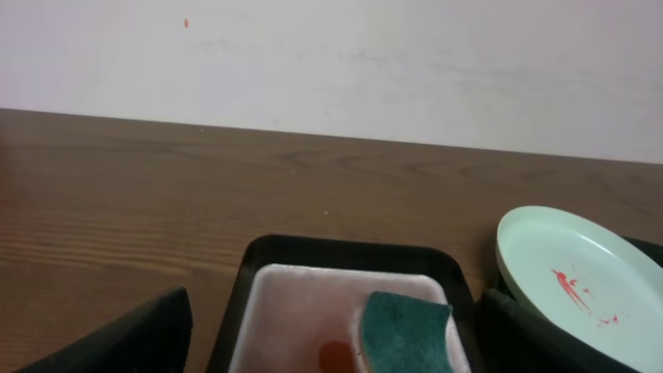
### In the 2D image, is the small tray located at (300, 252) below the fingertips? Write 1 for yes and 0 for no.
0

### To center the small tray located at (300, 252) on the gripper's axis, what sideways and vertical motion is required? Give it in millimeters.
left 31 mm, then down 125 mm

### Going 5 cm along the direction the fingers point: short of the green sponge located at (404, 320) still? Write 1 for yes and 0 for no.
1

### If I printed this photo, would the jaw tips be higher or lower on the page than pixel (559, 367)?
higher

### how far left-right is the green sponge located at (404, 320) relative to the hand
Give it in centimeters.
right 5.3 cm

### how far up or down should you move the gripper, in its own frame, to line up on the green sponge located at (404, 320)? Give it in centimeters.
down 12.9 cm

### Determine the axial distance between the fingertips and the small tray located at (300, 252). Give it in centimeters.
roughly 19.1 cm

